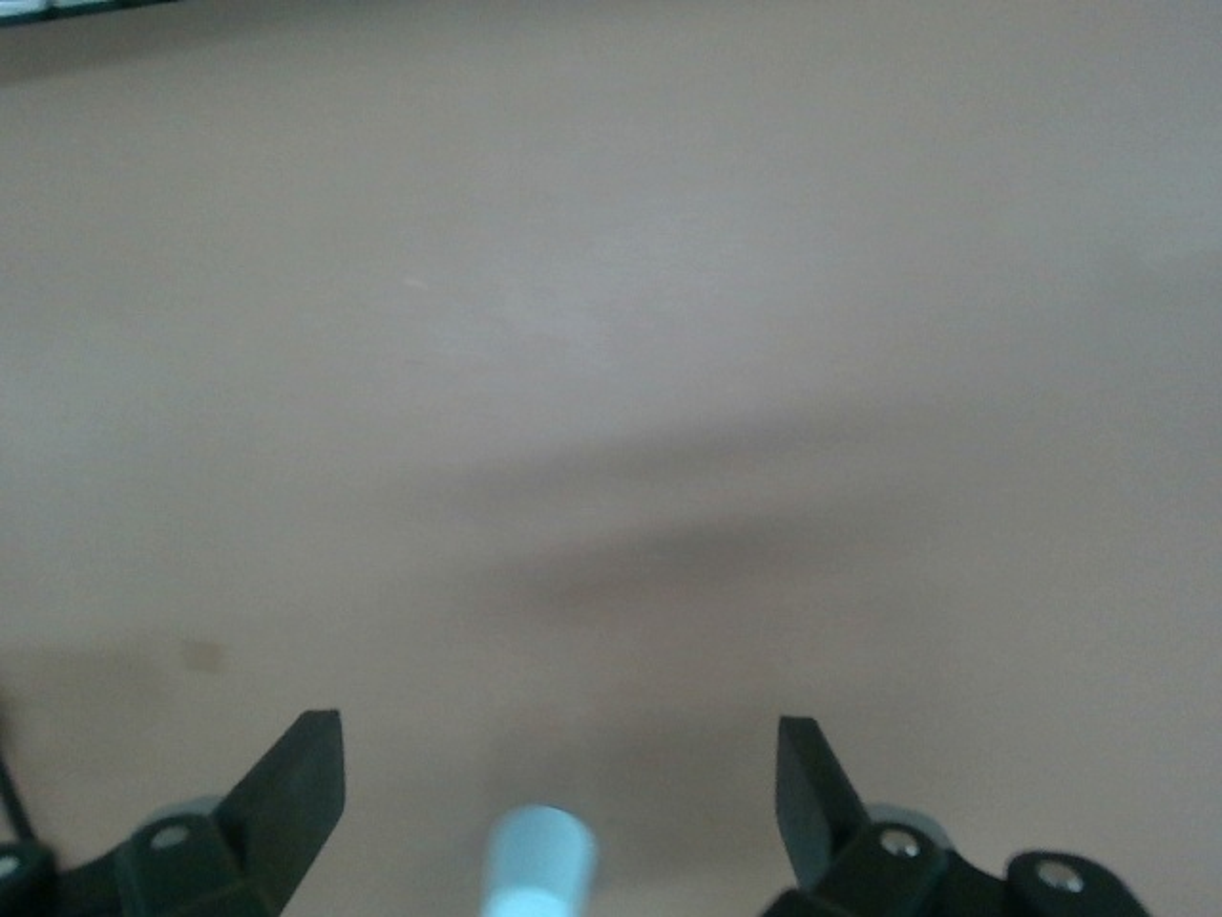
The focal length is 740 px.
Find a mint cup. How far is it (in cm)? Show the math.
Pixel: (541, 851)
Opposite edges: (489, 859), (593, 868)
Apparent span = √((593 − 489)² + (868 − 859)²) = 104 px
True span ≈ 7.9 cm
Depth = focal length × true span / apparent span = 740 × 7.9 / 104 = 56.2 cm
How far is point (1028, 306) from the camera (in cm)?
52.7
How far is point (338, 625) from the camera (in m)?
0.556
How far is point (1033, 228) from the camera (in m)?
0.520
